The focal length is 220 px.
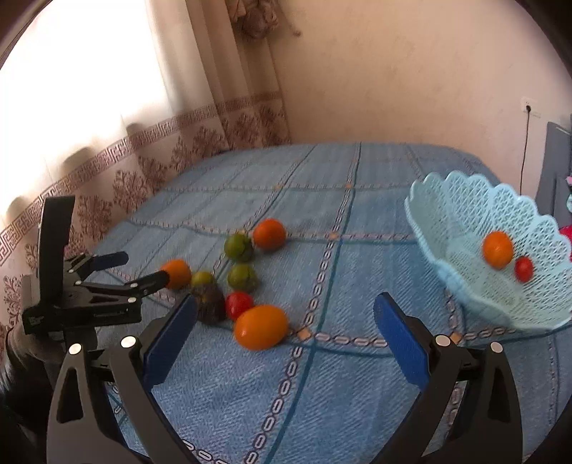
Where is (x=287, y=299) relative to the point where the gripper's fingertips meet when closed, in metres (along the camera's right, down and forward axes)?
(0.003, 0.026, 0.073)

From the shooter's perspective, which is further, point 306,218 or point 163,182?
point 163,182

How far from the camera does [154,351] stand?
0.063 meters

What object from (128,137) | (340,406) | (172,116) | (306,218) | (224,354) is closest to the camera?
(340,406)

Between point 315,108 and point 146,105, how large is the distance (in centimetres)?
89.3

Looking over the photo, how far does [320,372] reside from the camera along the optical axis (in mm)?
139

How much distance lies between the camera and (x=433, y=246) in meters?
0.182

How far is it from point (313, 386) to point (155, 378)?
0.379ft

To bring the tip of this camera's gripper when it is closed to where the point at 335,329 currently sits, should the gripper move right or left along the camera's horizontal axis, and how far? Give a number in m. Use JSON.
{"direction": "right", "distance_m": 0.042}

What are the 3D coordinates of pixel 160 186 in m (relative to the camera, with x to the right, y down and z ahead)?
(-0.404, -0.158, 0.628)

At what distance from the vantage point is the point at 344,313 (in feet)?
0.577

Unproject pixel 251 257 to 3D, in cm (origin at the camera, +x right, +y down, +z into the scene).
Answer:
(-3.8, 2.7, 25.6)

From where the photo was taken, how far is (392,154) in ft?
1.411

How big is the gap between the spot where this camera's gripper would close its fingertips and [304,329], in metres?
0.064

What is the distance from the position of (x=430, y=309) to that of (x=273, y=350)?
0.453 ft

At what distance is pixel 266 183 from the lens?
1.366 feet

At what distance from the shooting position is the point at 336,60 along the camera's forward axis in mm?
854

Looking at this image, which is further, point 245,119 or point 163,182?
point 245,119

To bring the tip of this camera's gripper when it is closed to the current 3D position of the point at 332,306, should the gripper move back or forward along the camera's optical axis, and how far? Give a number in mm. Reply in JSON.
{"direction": "forward", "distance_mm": 56}

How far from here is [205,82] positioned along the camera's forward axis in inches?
23.63

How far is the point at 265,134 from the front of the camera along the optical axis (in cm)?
117.9

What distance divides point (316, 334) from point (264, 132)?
1222 millimetres

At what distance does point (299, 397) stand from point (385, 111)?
122.5cm

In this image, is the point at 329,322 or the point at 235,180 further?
the point at 235,180

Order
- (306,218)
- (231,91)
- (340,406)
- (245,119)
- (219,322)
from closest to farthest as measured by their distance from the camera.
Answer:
(340,406), (219,322), (306,218), (231,91), (245,119)

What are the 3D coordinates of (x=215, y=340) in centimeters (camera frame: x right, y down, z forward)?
(-6.2, 9.8, 17.8)

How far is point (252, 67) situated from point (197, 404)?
4.363ft
